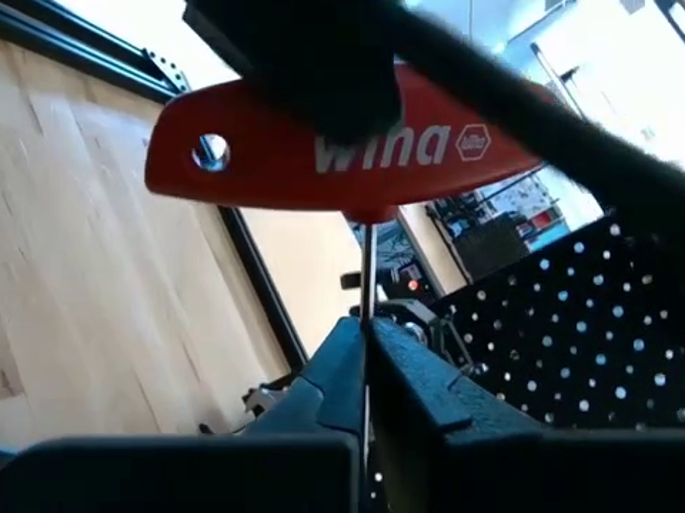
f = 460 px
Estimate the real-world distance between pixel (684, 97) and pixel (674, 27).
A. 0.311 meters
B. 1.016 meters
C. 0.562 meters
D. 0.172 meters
C. 0.562 meters
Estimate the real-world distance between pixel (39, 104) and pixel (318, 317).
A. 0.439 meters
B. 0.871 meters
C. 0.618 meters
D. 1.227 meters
A. 0.439 meters
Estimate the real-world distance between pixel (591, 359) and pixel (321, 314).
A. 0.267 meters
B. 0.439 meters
B. 0.439 meters
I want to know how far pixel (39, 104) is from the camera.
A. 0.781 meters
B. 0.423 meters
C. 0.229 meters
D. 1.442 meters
B. 0.423 meters
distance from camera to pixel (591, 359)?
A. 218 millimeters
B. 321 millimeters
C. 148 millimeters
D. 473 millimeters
B. 321 millimeters
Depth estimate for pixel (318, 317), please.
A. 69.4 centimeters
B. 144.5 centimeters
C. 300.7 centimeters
A. 69.4 centimeters
